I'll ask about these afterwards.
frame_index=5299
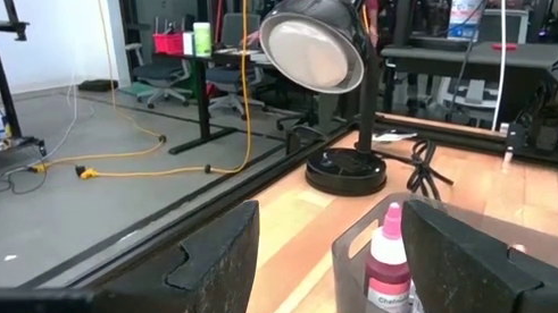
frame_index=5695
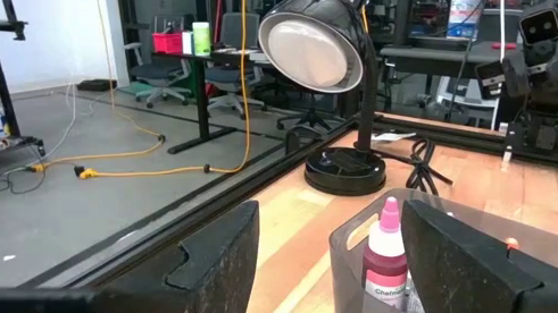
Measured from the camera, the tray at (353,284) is 0.26 m away.
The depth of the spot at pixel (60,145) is 3.07 m.
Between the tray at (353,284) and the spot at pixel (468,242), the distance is 0.20 m.
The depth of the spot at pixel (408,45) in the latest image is 1.13 m.
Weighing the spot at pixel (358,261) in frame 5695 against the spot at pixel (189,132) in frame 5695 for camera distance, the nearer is the spot at pixel (358,261) in frame 5695.
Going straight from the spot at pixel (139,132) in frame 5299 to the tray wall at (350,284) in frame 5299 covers 3.37 m.
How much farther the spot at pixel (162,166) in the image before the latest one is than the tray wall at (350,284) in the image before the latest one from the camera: 2.44 m.
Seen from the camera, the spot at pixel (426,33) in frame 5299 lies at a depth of 1.21 m.
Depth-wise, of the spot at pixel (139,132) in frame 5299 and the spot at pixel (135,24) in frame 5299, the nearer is the spot at pixel (139,132) in frame 5299.
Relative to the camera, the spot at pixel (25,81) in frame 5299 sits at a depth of 4.00 m.
